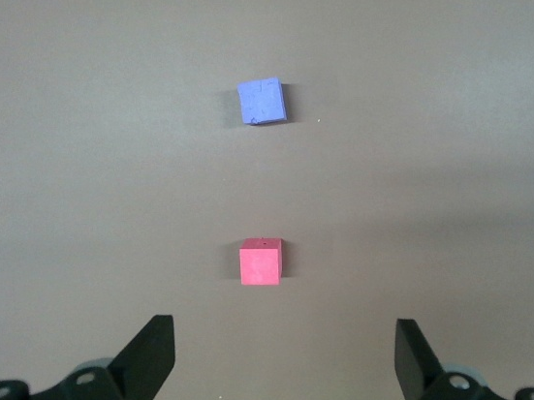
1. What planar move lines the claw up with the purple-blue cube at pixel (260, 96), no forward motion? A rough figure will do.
left: 62 millimetres / up: 175 millimetres
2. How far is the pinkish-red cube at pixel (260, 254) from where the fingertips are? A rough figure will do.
roughly 436 millimetres
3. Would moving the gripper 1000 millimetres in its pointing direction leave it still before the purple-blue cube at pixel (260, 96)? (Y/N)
N
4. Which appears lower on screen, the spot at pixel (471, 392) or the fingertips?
the spot at pixel (471, 392)
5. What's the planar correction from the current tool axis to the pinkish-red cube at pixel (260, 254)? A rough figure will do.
left: 68 millimetres / down: 65 millimetres
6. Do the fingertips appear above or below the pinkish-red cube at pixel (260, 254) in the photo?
below
